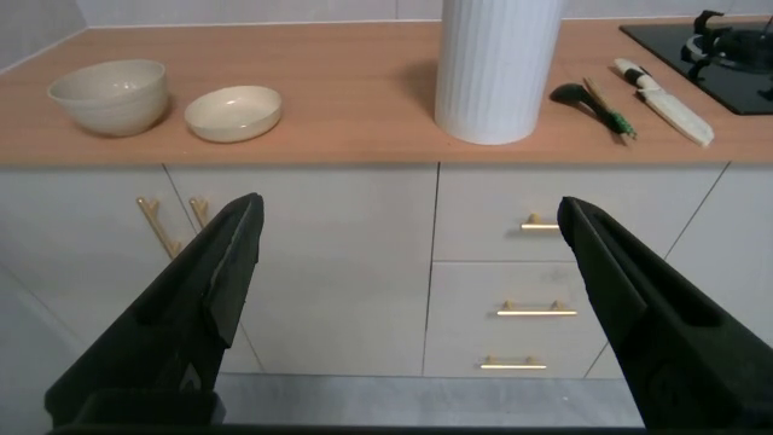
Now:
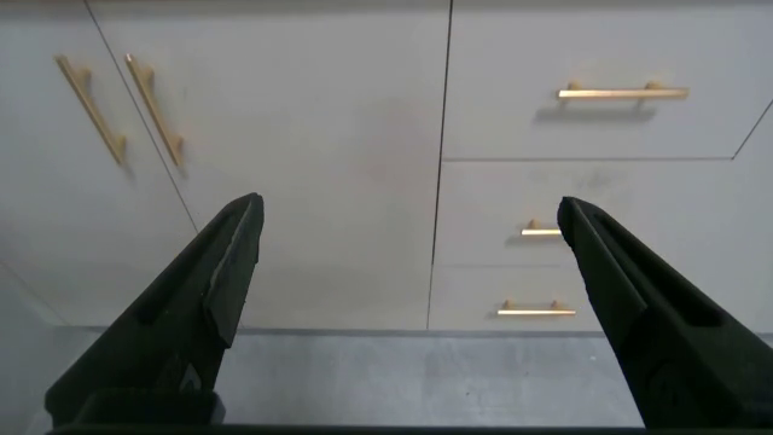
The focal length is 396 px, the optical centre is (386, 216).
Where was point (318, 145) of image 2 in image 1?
[334, 251]
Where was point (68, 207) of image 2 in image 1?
[127, 285]
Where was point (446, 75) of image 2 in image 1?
[435, 209]
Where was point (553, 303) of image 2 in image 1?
[528, 359]
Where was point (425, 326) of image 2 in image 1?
[420, 373]
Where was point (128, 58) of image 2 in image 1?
[192, 201]
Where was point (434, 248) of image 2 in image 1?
[427, 318]
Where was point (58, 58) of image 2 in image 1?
[138, 199]
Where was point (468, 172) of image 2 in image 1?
[453, 269]
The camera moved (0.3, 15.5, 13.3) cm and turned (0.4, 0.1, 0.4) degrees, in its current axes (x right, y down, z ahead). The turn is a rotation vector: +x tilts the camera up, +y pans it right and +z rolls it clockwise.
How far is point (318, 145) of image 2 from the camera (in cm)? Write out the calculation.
In image 1: (334, 251)
Lens distortion: small
With the camera's turn undone = (334, 251) rotated by (-0.4, -0.1, -0.4) degrees = (334, 254)
Shift in y = 254 − 145 = 109 px
Pixels from centre = 254 − 216 = 38 px
Depth = (focal length × move down − pixels from centre × move ahead) / shift = (396 × 15.5 − 38 × 13.3) / 109 = (6138 − 505.4) / 109 = 5632.6 / 109 = 51.7 cm
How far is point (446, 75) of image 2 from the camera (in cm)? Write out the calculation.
In image 1: (435, 209)
Lens distortion: small
With the camera's turn undone = (435, 209) rotated by (-0.4, -0.1, -0.4) degrees = (434, 211)
Shift in y = 211 − 75 = 136 px
Pixels from centre = 211 − 216 = -5 px
Depth = (focal length × move down − pixels from centre × move ahead) / shift = (396 × 15.5 − (-5) × 13.3) / 136 = (6138 − (-66.5)) / 136 = 6204.5 / 136 = 45.6 cm
